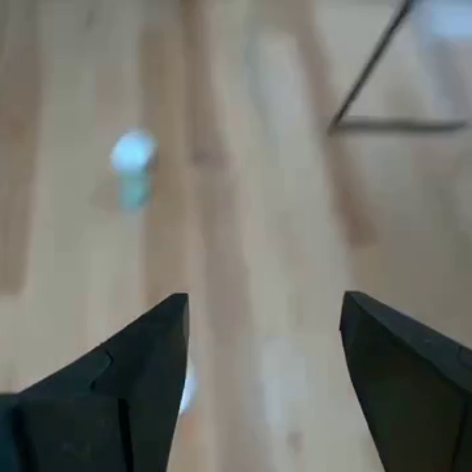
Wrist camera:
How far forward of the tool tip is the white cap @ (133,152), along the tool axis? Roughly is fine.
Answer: Roughly 21 cm
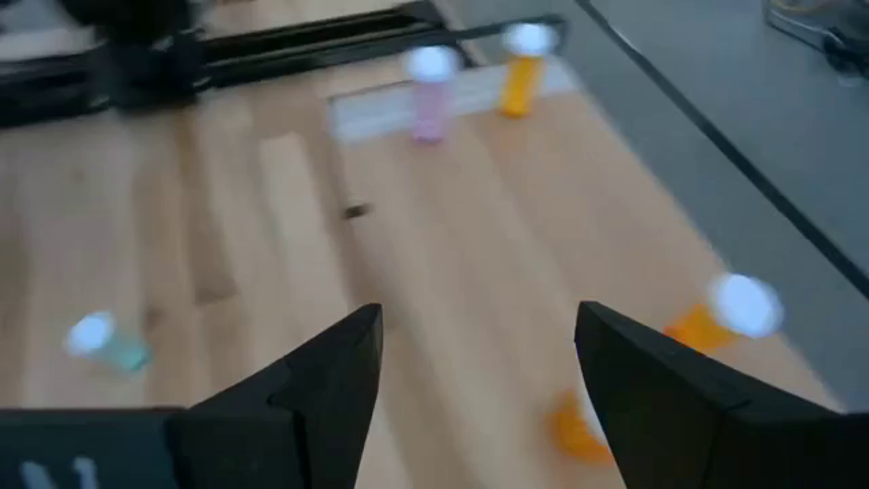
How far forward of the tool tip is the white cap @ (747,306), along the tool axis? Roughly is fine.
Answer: Roughly 7 cm
